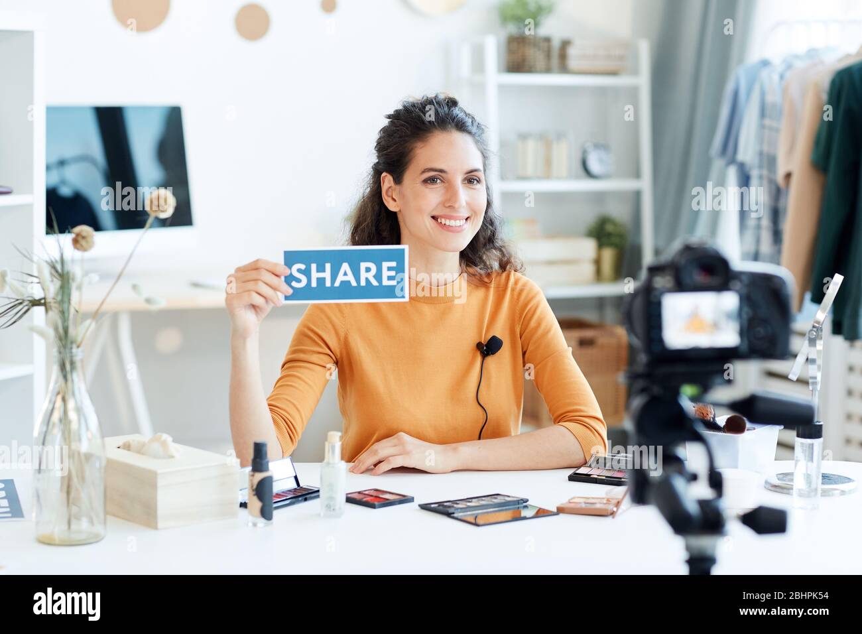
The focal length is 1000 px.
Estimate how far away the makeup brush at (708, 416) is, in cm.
187.5
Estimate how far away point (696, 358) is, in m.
1.01
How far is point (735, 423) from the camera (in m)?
1.81
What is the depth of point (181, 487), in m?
1.50
